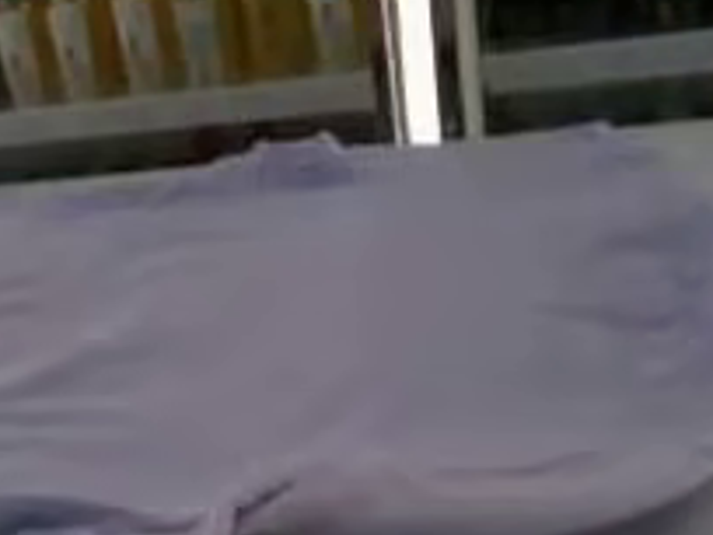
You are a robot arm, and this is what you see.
Question: Does point (326, 526) lie beyond 0.7 meters of the camera? Answer in JSON.
Answer: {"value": false}

Question: Find the distance between point (218, 449) and the camera. (in m) Answer in JSON.
Answer: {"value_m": 0.401}

Question: how far is point (218, 449) from point (96, 445) in real life
(in m) Answer in JSON.
Answer: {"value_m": 0.048}

Question: i need the depth for point (669, 452)
(in m) Answer in JSON.
Answer: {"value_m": 0.367}

Question: Need to know the nearer one: point (379, 515) or point (96, 445). Answer in JSON.
Answer: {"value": "point (379, 515)"}

Question: Find the distance between point (599, 43) and the camera. (in m) Answer in JSON.
Answer: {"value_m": 1.132}

Question: How far off is point (64, 155) from whoever took this picture in m? Answer in JSON.
Answer: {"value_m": 1.504}

